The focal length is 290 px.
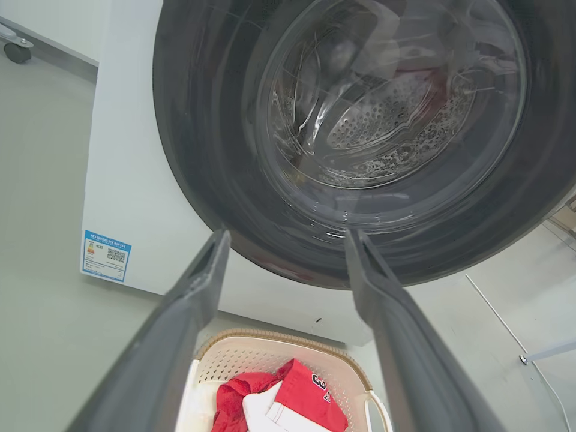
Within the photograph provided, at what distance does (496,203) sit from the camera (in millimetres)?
377

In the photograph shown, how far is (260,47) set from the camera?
0.282 metres

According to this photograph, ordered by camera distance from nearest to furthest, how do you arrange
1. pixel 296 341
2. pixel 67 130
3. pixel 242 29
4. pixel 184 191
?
1. pixel 242 29
2. pixel 184 191
3. pixel 296 341
4. pixel 67 130

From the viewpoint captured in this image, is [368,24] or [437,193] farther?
[437,193]

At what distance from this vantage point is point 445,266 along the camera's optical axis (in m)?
0.437

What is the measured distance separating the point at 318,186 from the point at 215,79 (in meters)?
0.190

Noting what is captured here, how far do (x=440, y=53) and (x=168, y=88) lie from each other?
10.96 inches

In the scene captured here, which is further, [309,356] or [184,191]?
[309,356]

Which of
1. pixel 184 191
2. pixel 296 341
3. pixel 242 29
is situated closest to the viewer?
pixel 242 29

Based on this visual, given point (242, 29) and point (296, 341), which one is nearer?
point (242, 29)

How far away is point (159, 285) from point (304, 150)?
1.127 feet

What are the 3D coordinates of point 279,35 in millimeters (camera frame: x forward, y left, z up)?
(280, 7, 170)

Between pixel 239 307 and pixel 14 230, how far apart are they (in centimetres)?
42.5

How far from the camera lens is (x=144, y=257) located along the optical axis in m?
0.456

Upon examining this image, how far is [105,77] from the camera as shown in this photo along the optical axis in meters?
0.292

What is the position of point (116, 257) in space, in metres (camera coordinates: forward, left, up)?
(0.458, 0.272, -0.066)

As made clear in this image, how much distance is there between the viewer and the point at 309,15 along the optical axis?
27.2 centimetres

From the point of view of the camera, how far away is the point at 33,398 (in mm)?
361

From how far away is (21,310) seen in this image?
42.3 cm

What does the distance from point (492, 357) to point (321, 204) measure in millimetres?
1021

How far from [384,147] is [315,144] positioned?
0.092 metres

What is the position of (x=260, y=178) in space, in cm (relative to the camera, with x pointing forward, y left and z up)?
(36.9, 3.4, 4.7)

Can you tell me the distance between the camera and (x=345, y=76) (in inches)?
13.20
